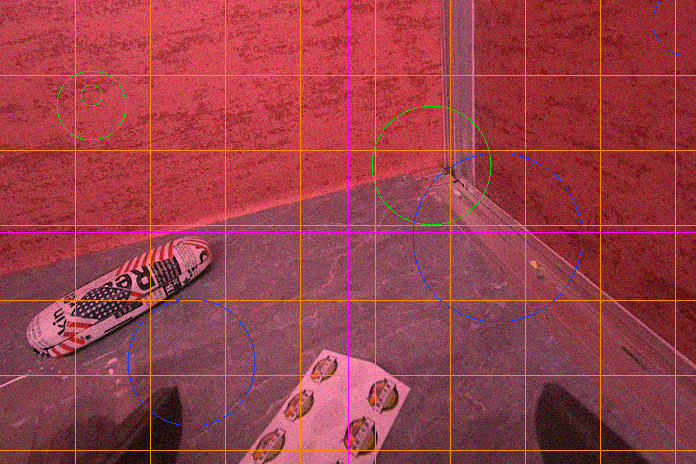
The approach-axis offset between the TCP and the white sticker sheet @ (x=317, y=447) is 2.9 in.
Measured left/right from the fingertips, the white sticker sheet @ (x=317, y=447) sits 0.9 in left.
